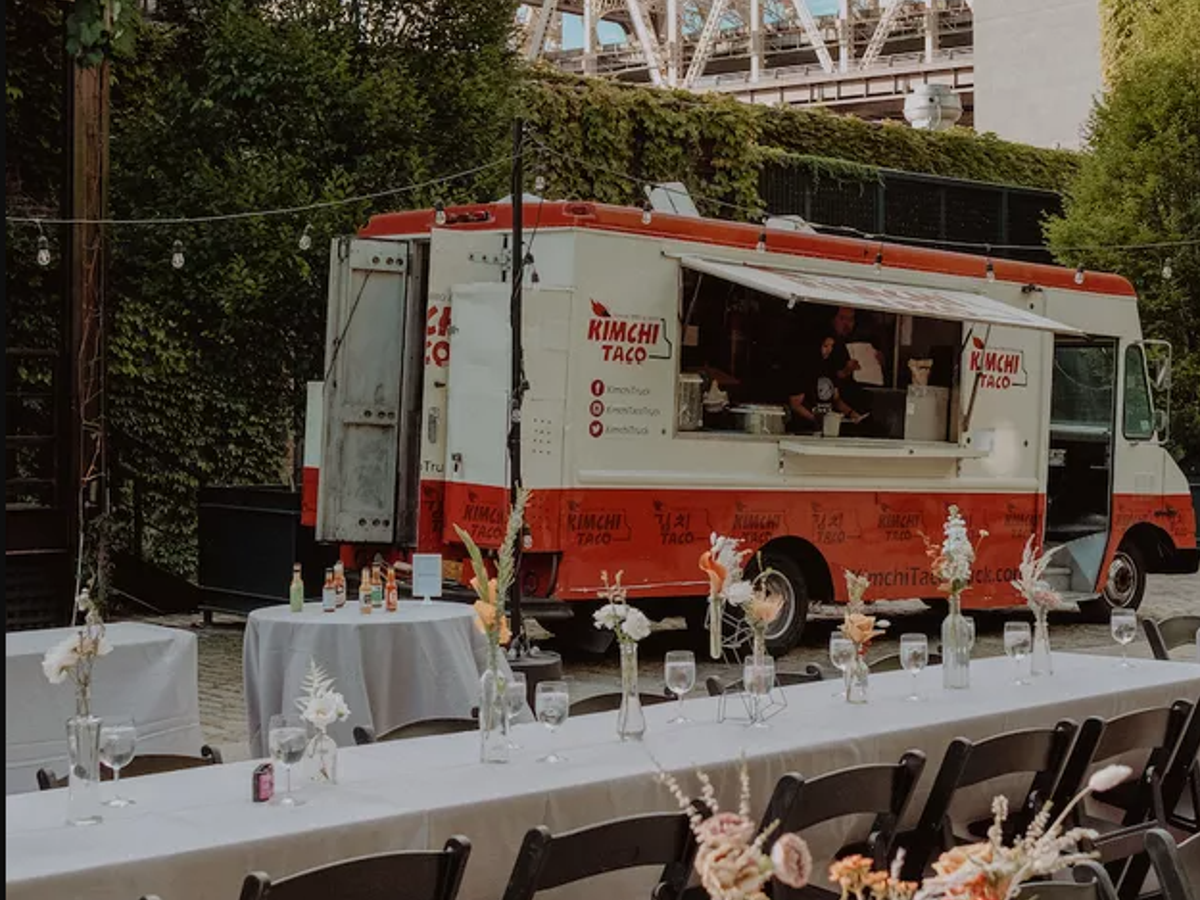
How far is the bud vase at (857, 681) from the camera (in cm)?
535.2
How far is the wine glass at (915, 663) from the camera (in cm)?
562.1
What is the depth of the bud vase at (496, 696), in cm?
444.1
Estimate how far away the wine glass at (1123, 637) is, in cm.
613.7
